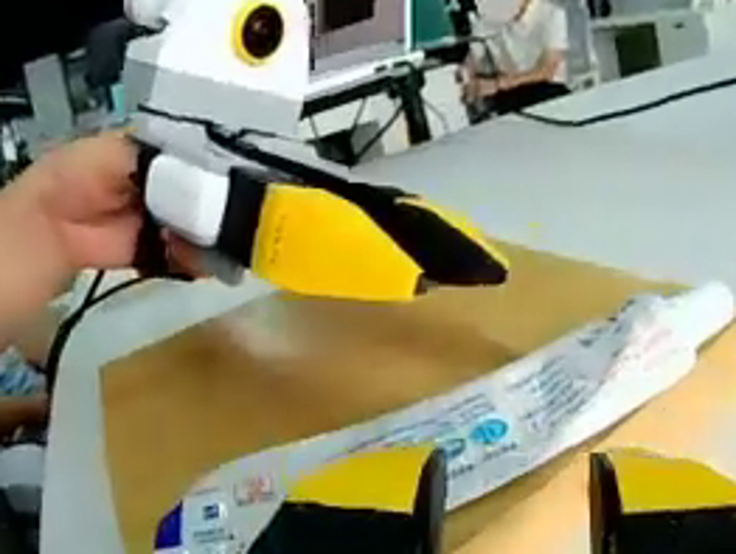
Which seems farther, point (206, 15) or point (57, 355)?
point (57, 355)

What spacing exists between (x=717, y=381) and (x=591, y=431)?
0.058 metres

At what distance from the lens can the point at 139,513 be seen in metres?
0.175

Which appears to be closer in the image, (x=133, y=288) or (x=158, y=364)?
(x=158, y=364)

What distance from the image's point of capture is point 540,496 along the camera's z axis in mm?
140

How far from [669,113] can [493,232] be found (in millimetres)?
361

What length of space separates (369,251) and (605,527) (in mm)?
92

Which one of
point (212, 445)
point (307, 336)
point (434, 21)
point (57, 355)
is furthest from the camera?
point (434, 21)

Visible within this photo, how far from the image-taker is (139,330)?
1.378ft

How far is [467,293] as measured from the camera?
0.260m

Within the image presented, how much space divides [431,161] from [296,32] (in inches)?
17.89

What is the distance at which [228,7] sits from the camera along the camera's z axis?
216mm

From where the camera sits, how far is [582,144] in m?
0.570

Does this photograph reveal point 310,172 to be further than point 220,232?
Yes

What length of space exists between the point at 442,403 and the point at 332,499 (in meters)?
0.080

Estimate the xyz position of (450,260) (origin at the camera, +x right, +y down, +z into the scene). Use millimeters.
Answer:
(28, -6, 198)

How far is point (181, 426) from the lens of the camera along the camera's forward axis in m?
0.219

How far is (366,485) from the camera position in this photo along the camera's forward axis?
10.0cm

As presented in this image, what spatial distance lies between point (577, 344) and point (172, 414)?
0.520 feet

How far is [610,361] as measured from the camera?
153 mm

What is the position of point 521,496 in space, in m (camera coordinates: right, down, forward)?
(0.036, 0.057, 0.140)

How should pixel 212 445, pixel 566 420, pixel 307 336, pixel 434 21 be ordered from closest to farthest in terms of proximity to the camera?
pixel 566 420 < pixel 212 445 < pixel 307 336 < pixel 434 21

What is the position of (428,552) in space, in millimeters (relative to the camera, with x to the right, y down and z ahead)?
(7, 45, 90)
